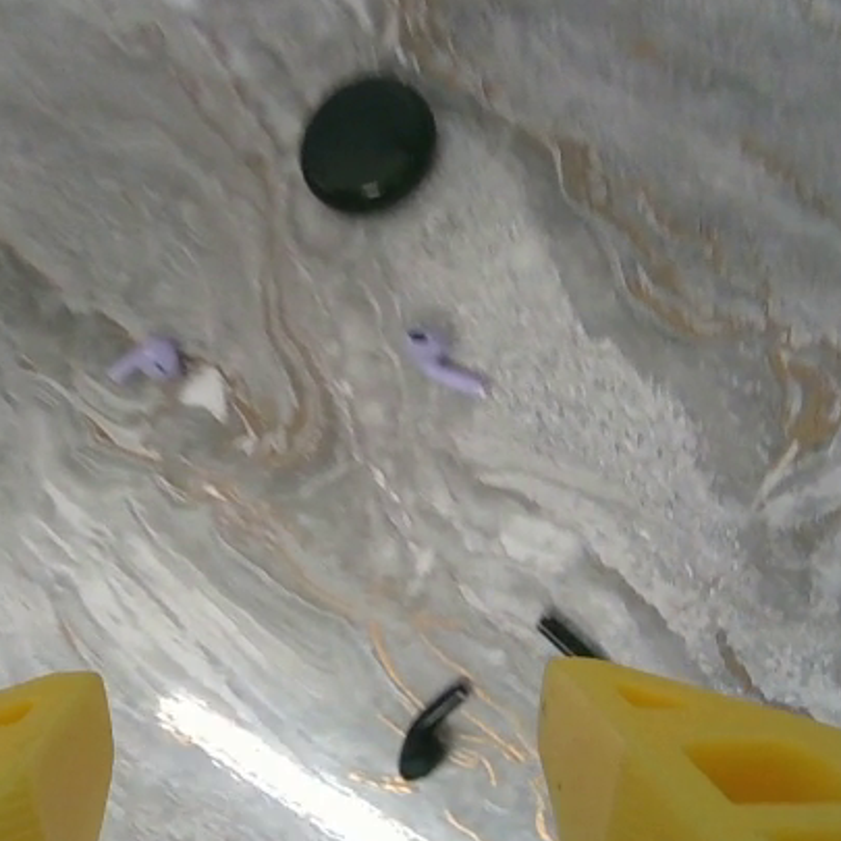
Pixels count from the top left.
The black round puck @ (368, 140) lies, in relation to the small lilac earbud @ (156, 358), on the right side of it in the image.
The small lilac earbud is the target; the vertical direction the black round puck needs to travel in the image is down.
